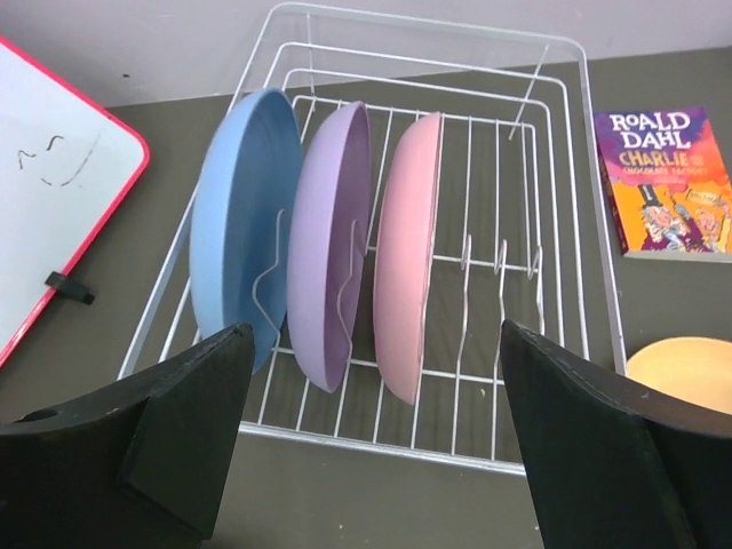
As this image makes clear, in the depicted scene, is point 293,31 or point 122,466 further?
point 293,31

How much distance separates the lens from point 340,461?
1.152 feet

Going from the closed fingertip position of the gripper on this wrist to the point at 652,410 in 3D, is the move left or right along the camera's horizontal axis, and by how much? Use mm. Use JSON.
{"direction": "right", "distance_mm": 47}

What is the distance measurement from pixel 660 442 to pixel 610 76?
0.65m

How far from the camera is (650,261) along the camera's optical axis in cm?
45.0

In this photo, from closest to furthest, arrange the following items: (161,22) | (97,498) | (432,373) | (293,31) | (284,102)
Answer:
(97,498)
(284,102)
(432,373)
(161,22)
(293,31)

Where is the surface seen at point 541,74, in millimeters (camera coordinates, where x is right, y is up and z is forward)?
(221, 261, 577)

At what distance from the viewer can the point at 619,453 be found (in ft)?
0.25

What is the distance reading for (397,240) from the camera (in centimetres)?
23.4

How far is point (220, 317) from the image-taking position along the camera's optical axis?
0.804 ft

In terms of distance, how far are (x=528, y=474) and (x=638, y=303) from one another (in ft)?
1.23

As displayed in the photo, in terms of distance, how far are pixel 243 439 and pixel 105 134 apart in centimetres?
31.8

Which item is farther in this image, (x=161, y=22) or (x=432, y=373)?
(x=161, y=22)

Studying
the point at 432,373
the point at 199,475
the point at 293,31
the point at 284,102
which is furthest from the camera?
the point at 293,31

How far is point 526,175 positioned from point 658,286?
0.17 metres

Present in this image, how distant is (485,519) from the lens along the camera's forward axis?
1.104 feet

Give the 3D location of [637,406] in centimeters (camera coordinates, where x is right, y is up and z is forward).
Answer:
(4.7, -2.3, 7.8)

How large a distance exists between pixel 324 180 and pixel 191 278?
3.52 inches

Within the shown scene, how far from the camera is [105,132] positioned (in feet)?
1.41

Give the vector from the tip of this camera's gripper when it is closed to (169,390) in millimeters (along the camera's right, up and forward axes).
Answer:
(-42, -4, -58)

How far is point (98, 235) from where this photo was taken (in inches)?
17.14

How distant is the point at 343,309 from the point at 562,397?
0.26 metres

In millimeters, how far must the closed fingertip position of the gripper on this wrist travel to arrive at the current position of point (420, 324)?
91

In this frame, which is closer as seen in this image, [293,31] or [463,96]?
[293,31]

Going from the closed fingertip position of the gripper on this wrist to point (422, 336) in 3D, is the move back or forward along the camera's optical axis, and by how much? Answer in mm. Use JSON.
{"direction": "forward", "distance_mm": 96}

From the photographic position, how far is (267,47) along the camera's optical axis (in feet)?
1.63

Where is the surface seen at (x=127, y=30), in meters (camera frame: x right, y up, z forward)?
(-0.249, 0.249, 0.449)
